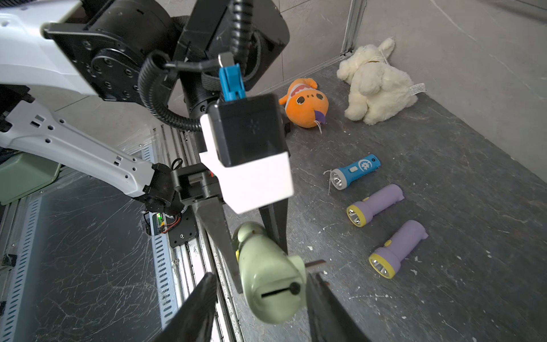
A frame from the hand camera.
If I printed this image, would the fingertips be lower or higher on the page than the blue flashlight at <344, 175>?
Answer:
The fingertips are lower in the image.
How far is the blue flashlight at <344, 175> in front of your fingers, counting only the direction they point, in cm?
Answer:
Around 33.1 centimetres forward.
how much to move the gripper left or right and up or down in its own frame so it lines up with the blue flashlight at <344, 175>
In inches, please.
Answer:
Go 7.3 inches right and 4.6 inches down.
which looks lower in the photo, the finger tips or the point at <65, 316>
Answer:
In the photo, the point at <65, 316> appears lower than the finger tips.
